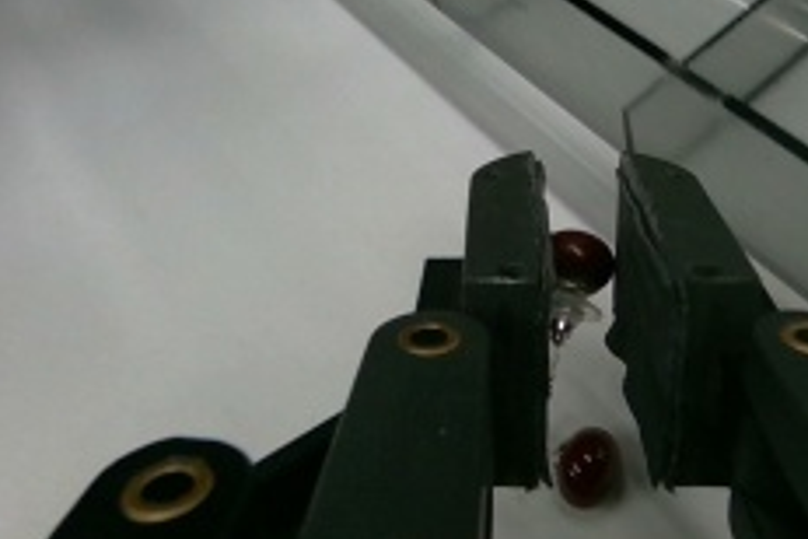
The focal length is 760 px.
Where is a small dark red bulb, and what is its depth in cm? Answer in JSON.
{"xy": [589, 460], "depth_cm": 10.6}
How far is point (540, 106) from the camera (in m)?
0.159
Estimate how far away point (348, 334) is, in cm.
13.7
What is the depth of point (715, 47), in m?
0.125
